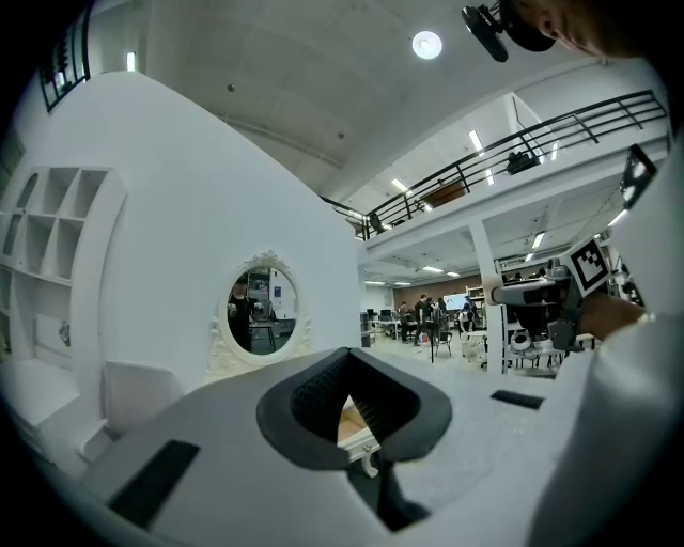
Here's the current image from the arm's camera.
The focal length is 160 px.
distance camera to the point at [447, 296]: 18.3 feet
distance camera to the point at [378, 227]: 12.9 feet
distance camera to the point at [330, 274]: 4.4 feet
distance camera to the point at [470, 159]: 7.8 feet
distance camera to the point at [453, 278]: 18.8 feet
